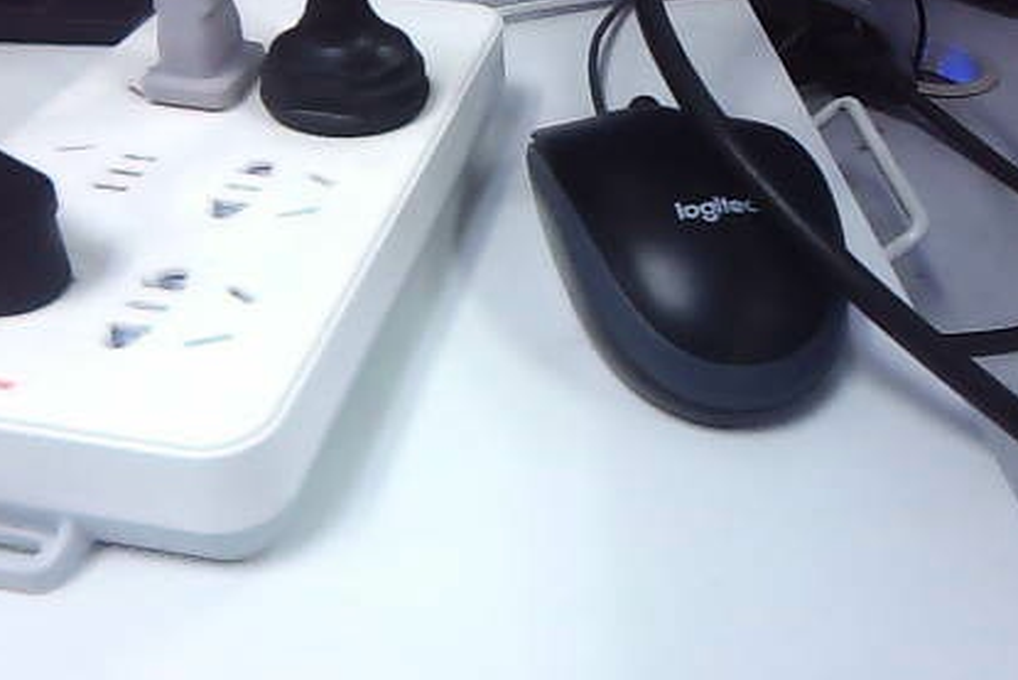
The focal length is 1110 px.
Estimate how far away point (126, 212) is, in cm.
21.4
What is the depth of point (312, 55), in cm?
23.8
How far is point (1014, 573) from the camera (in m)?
0.20
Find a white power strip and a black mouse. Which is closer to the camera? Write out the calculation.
White power strip: at (153, 411), depth ≈ 17.2 cm
Black mouse: at (710, 312), depth ≈ 21.1 cm
Depths: 17.2 < 21.1
Closer to the camera: white power strip
